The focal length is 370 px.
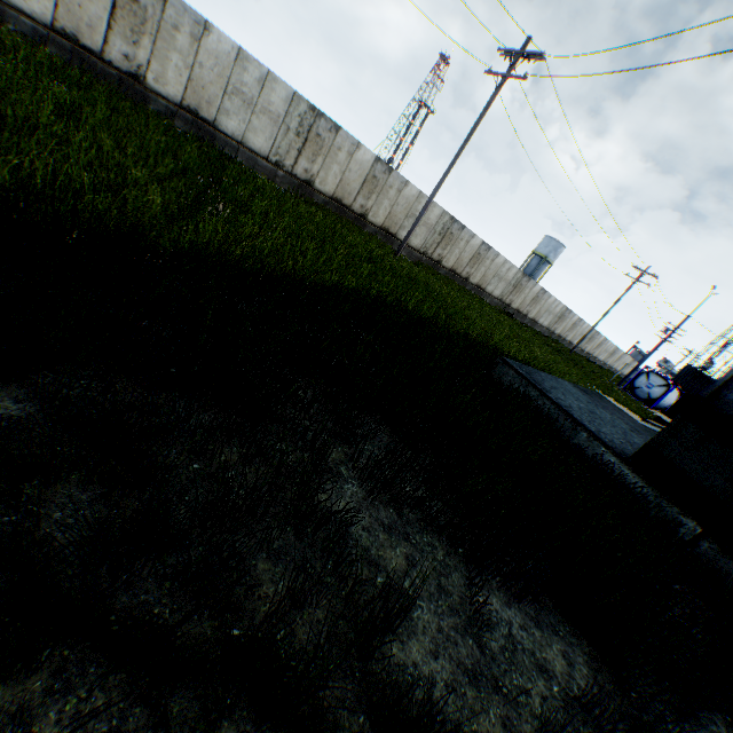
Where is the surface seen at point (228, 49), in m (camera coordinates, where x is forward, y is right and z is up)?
(13.44, -5.06, 11.61)

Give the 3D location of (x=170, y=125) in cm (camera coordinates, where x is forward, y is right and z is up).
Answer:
(1251, -670, 823)

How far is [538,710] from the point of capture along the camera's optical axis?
2.27m

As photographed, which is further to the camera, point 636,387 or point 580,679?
point 636,387

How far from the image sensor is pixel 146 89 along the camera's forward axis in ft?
42.7

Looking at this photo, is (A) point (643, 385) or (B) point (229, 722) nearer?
(B) point (229, 722)

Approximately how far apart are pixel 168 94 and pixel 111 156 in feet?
36.5

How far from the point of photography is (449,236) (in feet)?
79.9

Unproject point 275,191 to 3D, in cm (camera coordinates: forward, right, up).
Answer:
(1272, -316, 606)

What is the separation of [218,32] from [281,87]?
8.72ft

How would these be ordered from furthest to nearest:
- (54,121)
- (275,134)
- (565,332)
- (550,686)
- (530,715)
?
(565,332), (275,134), (54,121), (550,686), (530,715)

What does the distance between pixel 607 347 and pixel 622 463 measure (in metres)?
54.5

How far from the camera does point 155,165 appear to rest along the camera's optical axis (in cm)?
639

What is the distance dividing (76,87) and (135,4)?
4446 mm

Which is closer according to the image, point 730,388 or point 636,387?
point 730,388

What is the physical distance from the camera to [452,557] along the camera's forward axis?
9.81ft

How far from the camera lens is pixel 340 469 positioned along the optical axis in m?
3.13

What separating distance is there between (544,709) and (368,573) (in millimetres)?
1362

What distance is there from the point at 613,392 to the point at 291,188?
23137 mm

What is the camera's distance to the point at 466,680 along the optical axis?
2170 millimetres

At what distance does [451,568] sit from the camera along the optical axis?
2.88 metres

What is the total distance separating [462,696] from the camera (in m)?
2.08

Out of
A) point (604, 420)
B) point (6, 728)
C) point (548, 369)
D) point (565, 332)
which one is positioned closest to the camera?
point (6, 728)
